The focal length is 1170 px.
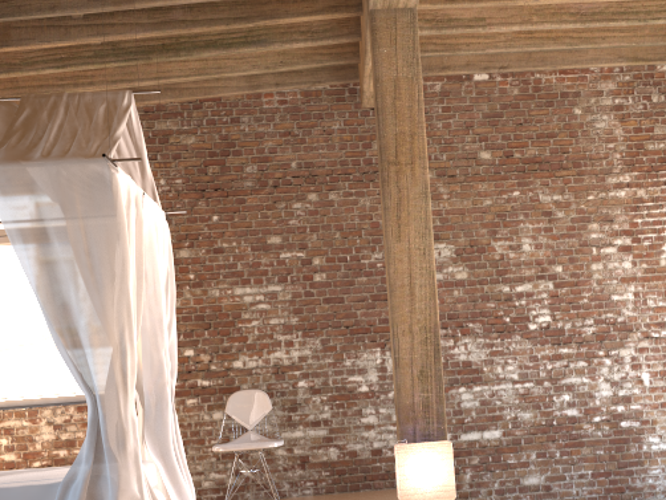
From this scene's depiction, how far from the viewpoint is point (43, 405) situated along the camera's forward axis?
379 inches

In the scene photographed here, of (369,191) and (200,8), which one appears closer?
(200,8)

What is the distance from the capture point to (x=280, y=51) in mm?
9202

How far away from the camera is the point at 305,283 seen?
963 centimetres

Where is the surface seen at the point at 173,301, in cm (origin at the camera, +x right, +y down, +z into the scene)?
(-103, 34, 778)

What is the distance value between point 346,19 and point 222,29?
90 cm

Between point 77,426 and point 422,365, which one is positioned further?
point 77,426

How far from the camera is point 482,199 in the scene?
31.9 ft

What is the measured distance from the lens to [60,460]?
9483mm

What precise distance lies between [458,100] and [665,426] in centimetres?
324

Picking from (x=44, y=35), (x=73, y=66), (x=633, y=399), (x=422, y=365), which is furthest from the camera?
(x=633, y=399)

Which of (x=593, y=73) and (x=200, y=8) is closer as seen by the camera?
(x=200, y=8)

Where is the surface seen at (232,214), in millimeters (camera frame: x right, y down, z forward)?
(-806, -286, 9712)

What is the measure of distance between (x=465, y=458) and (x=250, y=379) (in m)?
1.87

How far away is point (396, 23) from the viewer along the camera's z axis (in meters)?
7.18

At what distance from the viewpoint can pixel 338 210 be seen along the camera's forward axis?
31.8ft

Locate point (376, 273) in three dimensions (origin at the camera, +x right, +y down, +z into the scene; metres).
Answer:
(0.36, 0.20, 9.64)

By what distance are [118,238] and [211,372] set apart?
3.56 m

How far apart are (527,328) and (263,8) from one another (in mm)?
3433

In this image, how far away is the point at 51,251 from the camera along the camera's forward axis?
6191mm

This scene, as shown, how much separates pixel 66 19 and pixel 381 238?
3052mm

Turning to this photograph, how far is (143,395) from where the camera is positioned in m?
7.66

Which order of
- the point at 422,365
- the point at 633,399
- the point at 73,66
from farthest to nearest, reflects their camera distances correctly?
1. the point at 633,399
2. the point at 73,66
3. the point at 422,365
